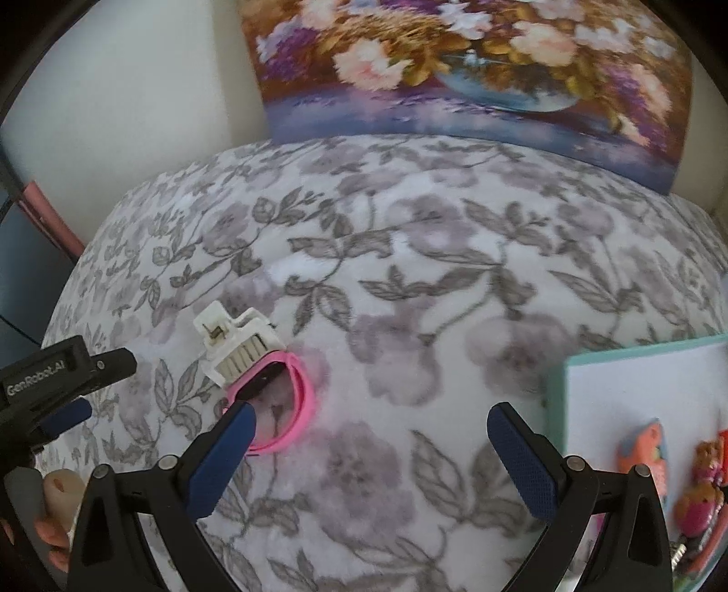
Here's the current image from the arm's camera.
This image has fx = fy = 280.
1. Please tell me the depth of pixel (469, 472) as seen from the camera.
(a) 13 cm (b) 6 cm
a
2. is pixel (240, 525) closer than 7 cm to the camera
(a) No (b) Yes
a
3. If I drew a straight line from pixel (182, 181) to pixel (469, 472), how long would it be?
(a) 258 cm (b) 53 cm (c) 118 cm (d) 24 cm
b
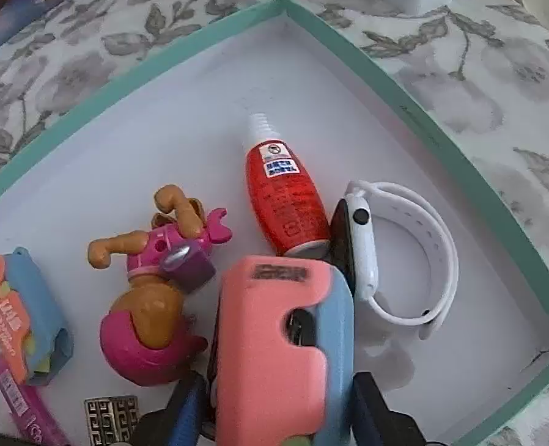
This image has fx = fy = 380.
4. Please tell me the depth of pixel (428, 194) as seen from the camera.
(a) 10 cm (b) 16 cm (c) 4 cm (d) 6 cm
b
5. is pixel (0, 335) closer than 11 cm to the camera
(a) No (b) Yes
a
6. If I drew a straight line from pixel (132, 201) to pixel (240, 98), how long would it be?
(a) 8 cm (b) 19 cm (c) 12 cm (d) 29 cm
a
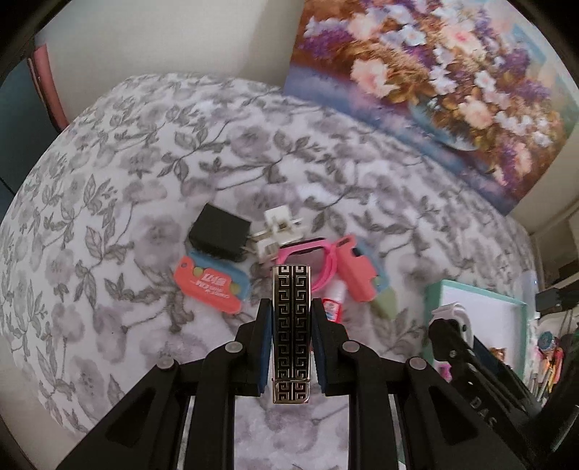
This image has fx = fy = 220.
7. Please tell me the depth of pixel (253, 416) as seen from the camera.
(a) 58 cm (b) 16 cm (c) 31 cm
b
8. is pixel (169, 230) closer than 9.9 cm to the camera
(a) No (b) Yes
a
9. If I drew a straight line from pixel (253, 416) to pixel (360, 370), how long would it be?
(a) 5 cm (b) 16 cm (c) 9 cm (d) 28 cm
b
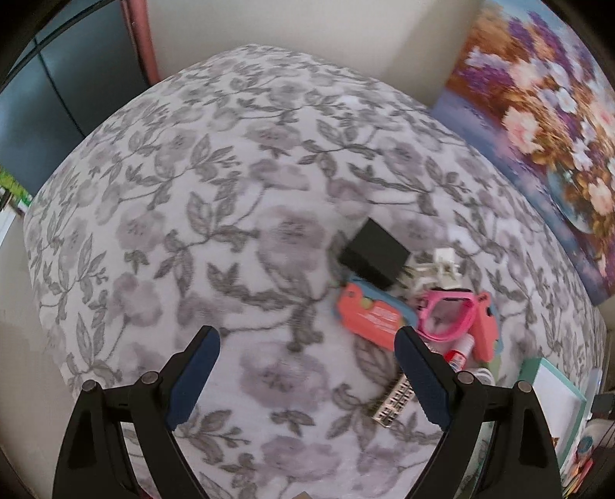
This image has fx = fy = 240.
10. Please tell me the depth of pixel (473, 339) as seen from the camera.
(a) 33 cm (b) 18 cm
b
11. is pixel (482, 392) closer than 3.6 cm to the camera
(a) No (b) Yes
a
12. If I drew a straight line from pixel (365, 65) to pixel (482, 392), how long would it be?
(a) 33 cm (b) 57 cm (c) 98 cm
b
